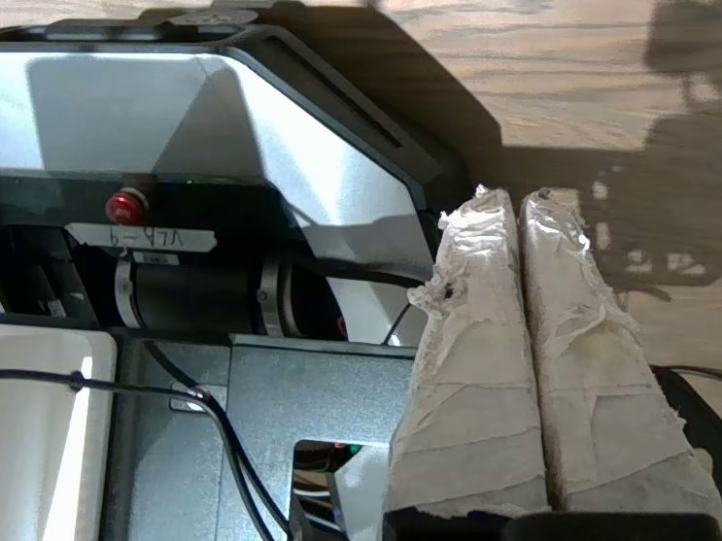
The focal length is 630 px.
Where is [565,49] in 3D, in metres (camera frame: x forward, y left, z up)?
(0.580, -0.197, 0.215)

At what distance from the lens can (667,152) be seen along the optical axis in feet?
1.97

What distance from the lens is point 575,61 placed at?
58.3cm

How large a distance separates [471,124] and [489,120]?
0.063ft

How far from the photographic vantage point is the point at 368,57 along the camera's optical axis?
64.9 centimetres

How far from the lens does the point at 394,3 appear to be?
0.61 m

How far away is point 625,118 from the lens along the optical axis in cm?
59.7

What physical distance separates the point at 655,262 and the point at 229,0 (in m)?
0.54

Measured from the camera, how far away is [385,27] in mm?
628

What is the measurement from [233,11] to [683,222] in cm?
52.8

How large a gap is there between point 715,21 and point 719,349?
1.310 feet

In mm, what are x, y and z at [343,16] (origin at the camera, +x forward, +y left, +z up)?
(636, 17, 256)

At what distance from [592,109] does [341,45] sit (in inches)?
10.45

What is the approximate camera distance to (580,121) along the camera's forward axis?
0.61m

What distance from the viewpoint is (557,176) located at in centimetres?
65.4

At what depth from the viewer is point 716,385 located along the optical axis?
28.81 inches

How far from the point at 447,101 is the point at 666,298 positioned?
348 mm

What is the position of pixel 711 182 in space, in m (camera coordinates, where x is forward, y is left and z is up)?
(0.603, -0.364, 0.092)
